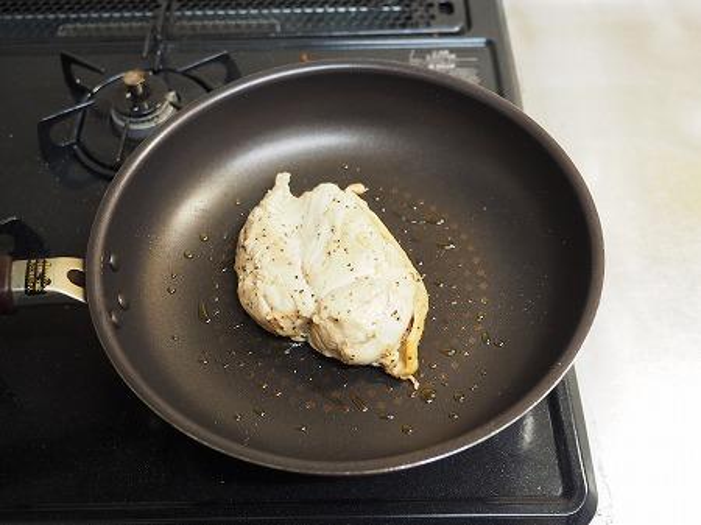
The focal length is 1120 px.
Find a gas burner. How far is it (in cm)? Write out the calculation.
Position in the image: (122, 108)
Edges: (41, 145), (232, 59)
Apparent span = √((232 − 41)² + (145 − 59)²) = 209 px
True span ≈ 14.2 cm
Distance from the camera = focal length × true span ÷ apparent span = 1120 × 14.2 ÷ 209 = 76.1 cm
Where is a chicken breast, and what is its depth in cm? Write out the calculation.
Position in the image: (332, 278)
Edges: (254, 207), (418, 357)
Apparent span = √((418 − 254)² + (357 − 207)²) = 222 px
True span ≈ 13.0 cm
Distance from the camera = focal length × true span ÷ apparent span = 1120 × 13.0 ÷ 222 = 65.6 cm
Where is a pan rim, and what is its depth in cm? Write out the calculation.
Position in the image: (380, 461)
Edges: (91, 293), (600, 251)
Apparent span = √((600 − 91)² + (293 − 251)²) = 511 px
True span ≈ 27.6 cm
Distance from the camera = focal length × true span ÷ apparent span = 1120 × 27.6 ÷ 511 = 60.5 cm
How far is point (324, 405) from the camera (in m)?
0.647
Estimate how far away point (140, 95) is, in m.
0.748
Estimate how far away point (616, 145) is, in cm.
77.7
